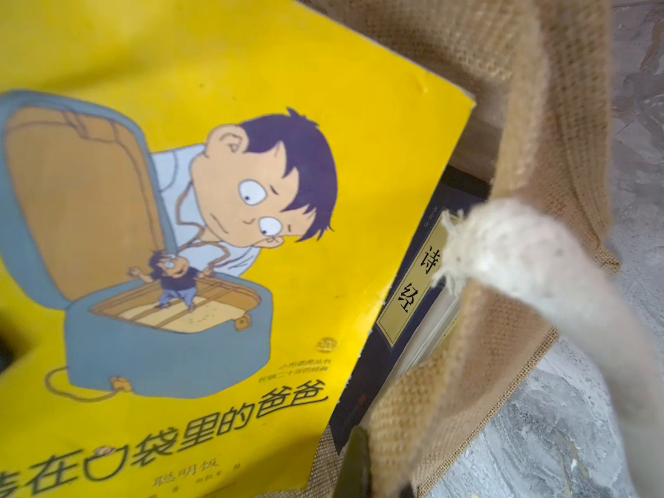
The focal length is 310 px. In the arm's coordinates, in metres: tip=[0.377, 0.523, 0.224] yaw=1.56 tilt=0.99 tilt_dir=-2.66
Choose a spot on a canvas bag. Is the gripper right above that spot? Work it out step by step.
Canvas bag: pixel (523, 52)
Where the gripper would land: (520, 414)
Offset right in the picture ≈ 0.060 m
Offset up in the picture ≈ 0.077 m
Picture right, in the arm's axes = (cos(yaw), sin(yaw)) = (cos(1.56), sin(1.56)) = (0.011, 1.000)
Picture up, in the arm's axes = (-sin(yaw), cos(yaw)) = (-1.000, 0.011)
Move = offset right × picture right + offset up × picture up = 0.060 × (0.011, 1.000) + 0.077 × (-1.000, 0.011) = (-0.076, 0.061) m
Goal = tip + move = (0.377, 0.523) + (-0.076, 0.061) = (0.301, 0.584) m
Distance to move = √((-0.076)² + 0.061²) = 0.097 m
Lined up (within 0.02 m)? 0.097 ≥ 0.02, so no
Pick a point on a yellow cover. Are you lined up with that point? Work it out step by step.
Yellow cover: pixel (110, 463)
Where the gripper would land: (520, 414)
Offset right in the picture ≈ -0.080 m
Offset up in the picture ≈ -0.009 m
Picture right, in the arm's axes = (cos(yaw), sin(yaw)) = (cos(1.56), sin(1.56)) = (0.011, 1.000)
Picture up, in the arm's axes = (-sin(yaw), cos(yaw)) = (-1.000, 0.011)
Move = offset right × picture right + offset up × picture up = -0.080 × (0.011, 1.000) + (-0.009) × (-1.000, 0.011) = (0.008, -0.080) m
Goal = tip + move = (0.377, 0.523) + (0.008, -0.080) = (0.385, 0.443) m
Distance to move = √(0.008² + (-0.080)²) = 0.080 m
Lined up (within 0.02 m)? 0.080 ≥ 0.02, so no
